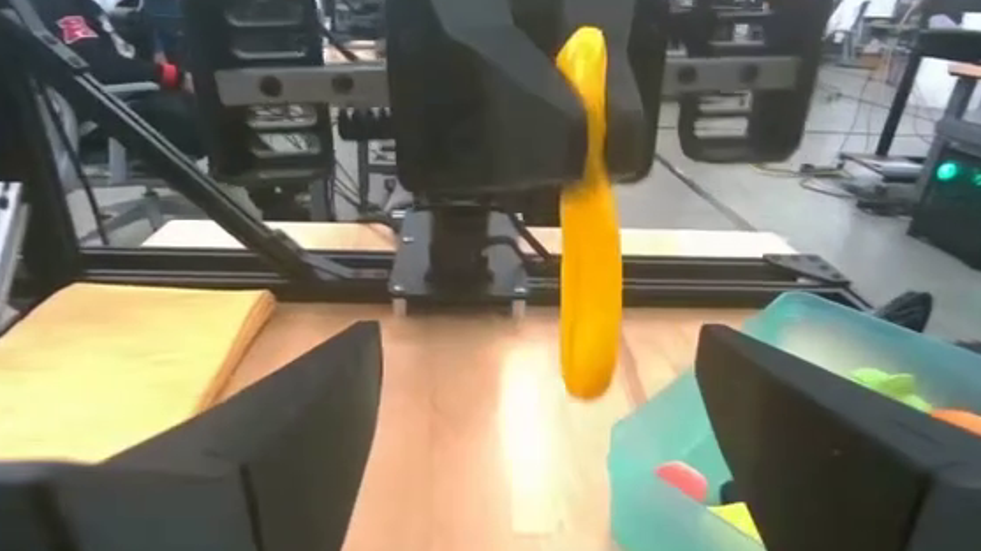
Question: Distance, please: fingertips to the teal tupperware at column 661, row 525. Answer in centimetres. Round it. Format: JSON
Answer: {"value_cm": 22}

